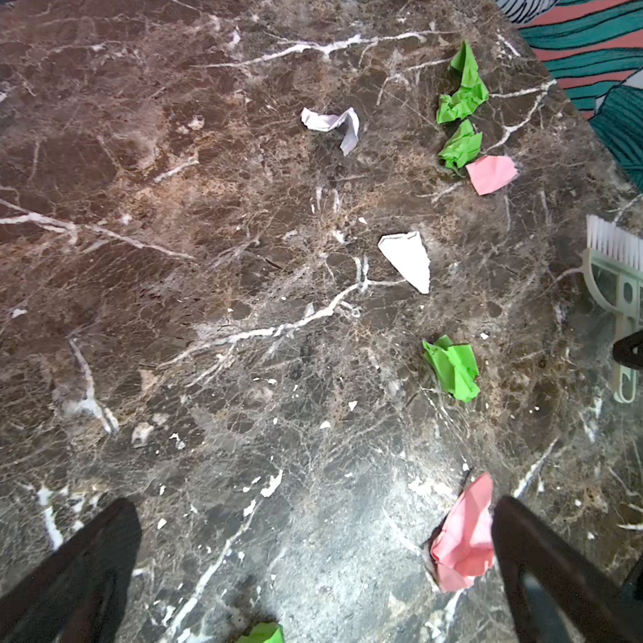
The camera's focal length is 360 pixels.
Question: If someone said the camera shows the creased pink scrap near column 491, row 172 on the gripper's right, would you agree or disagree?
A. disagree
B. agree
Answer: B

Question: To get the creased pink scrap near column 491, row 172 out of the picture by the longest sideways route, do I slide it left or right?
A. left
B. right
Answer: A

